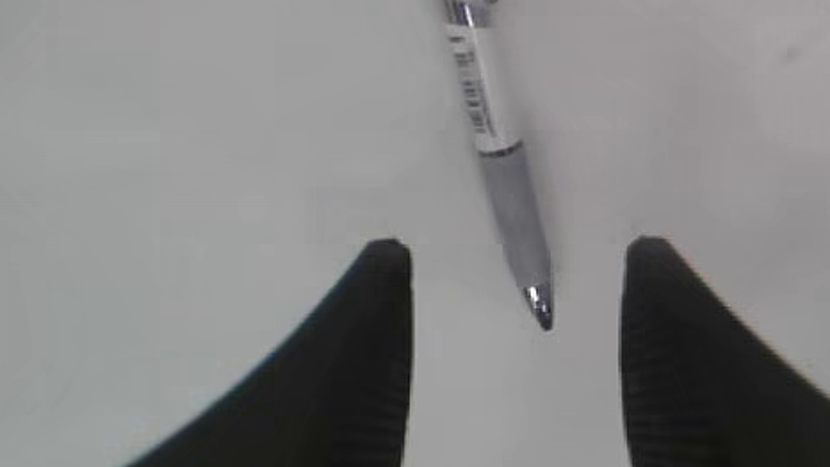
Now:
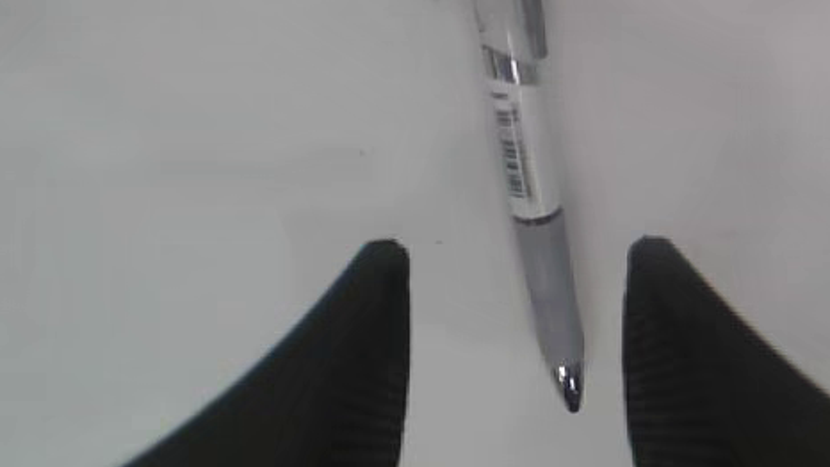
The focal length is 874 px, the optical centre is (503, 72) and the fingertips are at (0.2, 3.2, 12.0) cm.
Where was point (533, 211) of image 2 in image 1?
[495, 144]
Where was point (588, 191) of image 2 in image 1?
[552, 140]
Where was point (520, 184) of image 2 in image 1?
[481, 119]
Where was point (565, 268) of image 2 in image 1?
[529, 197]
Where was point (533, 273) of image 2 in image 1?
[499, 201]
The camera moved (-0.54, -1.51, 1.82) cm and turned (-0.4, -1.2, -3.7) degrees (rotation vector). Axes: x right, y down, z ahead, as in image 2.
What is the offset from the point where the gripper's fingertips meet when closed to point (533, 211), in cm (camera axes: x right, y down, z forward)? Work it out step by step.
Same point in image 1: (495, 144)
Lens distortion: small
Corrected for the turn = (495, 144) rotated by (0.4, 1.2, 3.7) degrees = (509, 138)
Parallax in y = 138 - 211 = -73 px
Pixels from centre = 138 - 72 = 66 px
Depth = (focal length × move down - pixels from centre × move ahead) / parallax = (874 × (-1.51) - 66 × 1.82) / (-73) = (-1319.74 - 120.12) / (-73) = -1439.86 / (-73) = 19.7 cm
Right of the camera = (x - centre x) × depth / focal length = (533 - 503) × 19.7 / 874 = 0.7 cm
Down from the camera = (y - centre y) × depth / focal length = (211 - 72) × 19.7 / 874 = 3.1 cm
From the fingertips = (right, down, depth) - fingertips = (0.7, 3.1, 19.7) - (0.2, 3.2, 12.0) = (0.5, -0.1, 7.7) cm
Between the fingers? no
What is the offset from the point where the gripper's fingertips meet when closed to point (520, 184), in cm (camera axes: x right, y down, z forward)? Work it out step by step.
Same point in image 1: (481, 119)
Lens distortion: small
Corrected for the turn = (481, 119) rotated by (0.4, 1.2, 3.7) degrees = (497, 112)
Parallax in y = 112 - 184 = -72 px
Pixels from centre = 112 - 72 = 40 px
Depth = (focal length × move down - pixels from centre × move ahead) / parallax = (874 × (-1.51) - 40 × 1.82) / (-72) = (-1319.74 - 72.8) / (-72) = -1392.54 / (-72) = 19.3 cm
Right of the camera = (x - centre x) × depth / focal length = (520 - 503) × 19.3 / 874 = 0.4 cm
Down from the camera = (y - centre y) × depth / focal length = (184 - 72) × 19.3 / 874 = 2.5 cm
From the fingertips = (right, down, depth) - fingertips = (0.4, 2.5, 19.3) - (0.2, 3.2, 12.0) = (0.2, -0.7, 7.3) cm
Between the fingers? no
